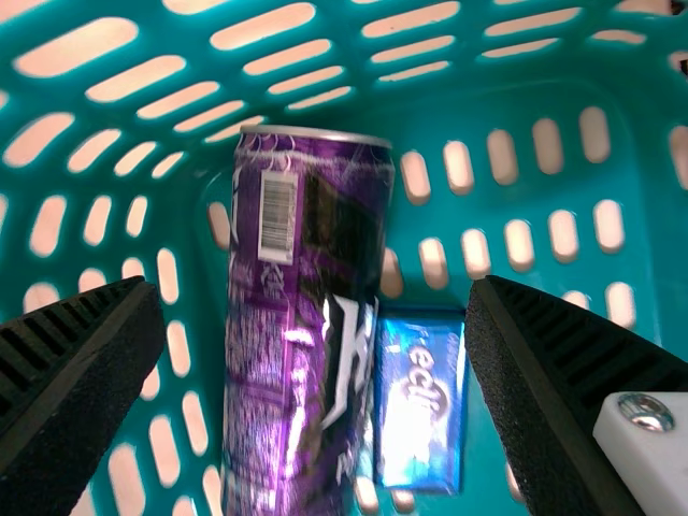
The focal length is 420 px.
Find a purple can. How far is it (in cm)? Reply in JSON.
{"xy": [290, 323], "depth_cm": 13.5}
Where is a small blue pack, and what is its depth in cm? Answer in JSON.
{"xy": [419, 398], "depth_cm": 16.8}
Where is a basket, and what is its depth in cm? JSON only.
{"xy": [538, 97], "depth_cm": 16.3}
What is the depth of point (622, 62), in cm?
14.1
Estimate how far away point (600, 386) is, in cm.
7.3
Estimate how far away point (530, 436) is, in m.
0.076
